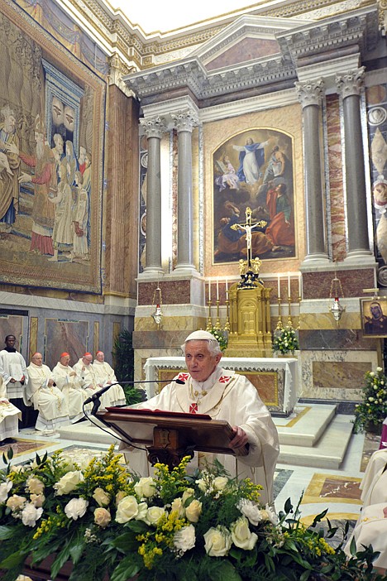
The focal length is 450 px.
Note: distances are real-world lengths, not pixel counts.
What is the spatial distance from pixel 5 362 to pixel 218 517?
25.3 feet

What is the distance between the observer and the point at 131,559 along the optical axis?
5.19ft

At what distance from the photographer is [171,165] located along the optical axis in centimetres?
1349

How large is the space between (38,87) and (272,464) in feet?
34.6

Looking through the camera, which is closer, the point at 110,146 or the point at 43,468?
the point at 43,468

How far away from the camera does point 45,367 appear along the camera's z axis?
9.27 metres

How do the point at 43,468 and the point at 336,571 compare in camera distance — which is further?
the point at 43,468

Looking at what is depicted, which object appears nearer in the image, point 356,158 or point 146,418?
point 146,418

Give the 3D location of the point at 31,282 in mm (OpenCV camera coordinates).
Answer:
(-3587, -174, 10086)

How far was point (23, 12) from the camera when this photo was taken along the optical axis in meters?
10.3

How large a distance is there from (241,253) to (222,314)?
1.74 metres

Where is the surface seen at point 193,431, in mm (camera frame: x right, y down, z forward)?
(2, 719, 2316)

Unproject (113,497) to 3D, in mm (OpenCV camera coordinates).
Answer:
(-331, 858, 1884)

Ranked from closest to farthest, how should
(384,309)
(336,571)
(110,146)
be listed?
(336,571) → (384,309) → (110,146)

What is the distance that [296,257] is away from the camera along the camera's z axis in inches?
467

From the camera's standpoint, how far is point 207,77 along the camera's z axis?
12.8 meters

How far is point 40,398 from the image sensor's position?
858 cm

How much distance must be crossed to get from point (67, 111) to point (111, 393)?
7222 mm

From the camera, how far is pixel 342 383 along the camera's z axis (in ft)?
32.8

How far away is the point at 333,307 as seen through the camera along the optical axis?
32.9 ft

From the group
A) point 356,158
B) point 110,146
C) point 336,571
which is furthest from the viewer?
point 110,146

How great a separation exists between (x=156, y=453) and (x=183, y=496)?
62 cm

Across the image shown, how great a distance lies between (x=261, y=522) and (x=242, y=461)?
1.05 meters
